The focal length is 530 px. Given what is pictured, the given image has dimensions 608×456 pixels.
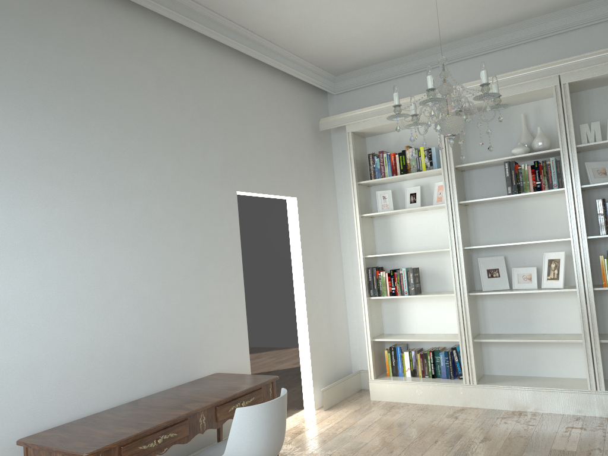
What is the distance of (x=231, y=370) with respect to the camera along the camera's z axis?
3.98m

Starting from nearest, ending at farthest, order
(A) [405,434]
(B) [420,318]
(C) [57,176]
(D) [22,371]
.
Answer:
(D) [22,371]
(C) [57,176]
(A) [405,434]
(B) [420,318]

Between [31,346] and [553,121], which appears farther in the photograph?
[553,121]

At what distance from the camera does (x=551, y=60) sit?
15.1ft

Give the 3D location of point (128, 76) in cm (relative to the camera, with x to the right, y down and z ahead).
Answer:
(-115, -99, 344)

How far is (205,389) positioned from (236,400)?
0.90 ft

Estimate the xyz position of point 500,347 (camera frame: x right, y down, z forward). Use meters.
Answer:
(1.80, 1.10, 4.82)

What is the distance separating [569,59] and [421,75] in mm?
1443

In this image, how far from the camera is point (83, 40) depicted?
3.17 metres

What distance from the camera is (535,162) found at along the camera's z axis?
172 inches

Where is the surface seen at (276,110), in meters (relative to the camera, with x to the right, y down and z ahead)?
(-0.25, -1.10, 4.90)

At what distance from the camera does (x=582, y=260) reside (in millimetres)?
4142

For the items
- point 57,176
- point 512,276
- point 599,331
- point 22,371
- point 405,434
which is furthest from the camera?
point 512,276

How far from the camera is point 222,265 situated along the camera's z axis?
4028mm

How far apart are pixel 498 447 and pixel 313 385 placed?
1814 mm

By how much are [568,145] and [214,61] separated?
290 cm

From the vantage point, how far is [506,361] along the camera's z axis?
4.79 m

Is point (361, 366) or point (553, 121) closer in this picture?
point (553, 121)

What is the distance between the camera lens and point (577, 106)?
4507 mm

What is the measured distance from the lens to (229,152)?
424 cm

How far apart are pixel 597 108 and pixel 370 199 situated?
2.19 m

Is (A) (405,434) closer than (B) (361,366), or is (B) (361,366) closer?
(A) (405,434)

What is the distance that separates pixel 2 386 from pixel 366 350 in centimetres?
332
